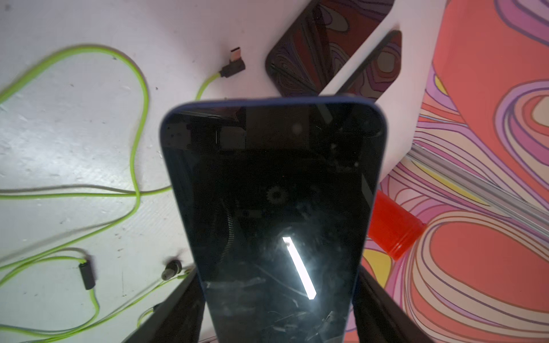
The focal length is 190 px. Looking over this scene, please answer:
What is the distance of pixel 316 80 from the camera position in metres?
0.20

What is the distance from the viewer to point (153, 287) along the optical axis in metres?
0.23

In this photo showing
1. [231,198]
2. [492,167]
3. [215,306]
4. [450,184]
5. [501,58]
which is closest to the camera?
[231,198]

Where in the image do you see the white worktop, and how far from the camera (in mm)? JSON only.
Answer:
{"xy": [59, 142], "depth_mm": 114}

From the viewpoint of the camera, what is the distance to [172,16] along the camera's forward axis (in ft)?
0.37

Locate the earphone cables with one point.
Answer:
(89,47)

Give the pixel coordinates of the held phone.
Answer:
(273, 208)

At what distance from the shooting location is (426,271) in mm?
503

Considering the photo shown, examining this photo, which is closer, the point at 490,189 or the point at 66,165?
the point at 66,165

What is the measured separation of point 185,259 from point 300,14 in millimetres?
277

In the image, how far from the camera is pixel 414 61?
0.31 m

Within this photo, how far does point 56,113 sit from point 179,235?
0.15 m

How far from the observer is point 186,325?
8.0 cm

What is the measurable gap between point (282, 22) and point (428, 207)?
0.63 m

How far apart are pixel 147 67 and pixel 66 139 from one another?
0.207 ft

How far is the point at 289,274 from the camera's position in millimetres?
82

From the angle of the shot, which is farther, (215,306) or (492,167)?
(492,167)

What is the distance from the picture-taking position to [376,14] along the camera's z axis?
0.639 feet

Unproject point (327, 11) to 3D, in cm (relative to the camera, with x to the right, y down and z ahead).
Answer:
(4.4, -12.5, 16.3)

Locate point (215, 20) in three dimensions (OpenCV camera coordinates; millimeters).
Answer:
(-40, -92, 126)
